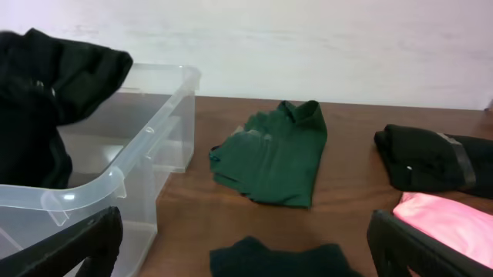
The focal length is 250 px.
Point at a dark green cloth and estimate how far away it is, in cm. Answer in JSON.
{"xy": [266, 158], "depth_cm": 32.7}
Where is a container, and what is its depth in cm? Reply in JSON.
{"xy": [106, 150], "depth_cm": 40.6}
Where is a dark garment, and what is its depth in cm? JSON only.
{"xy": [435, 161], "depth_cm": 34.0}
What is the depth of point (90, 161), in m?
0.38
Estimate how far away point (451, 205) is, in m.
0.29
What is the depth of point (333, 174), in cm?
37.7
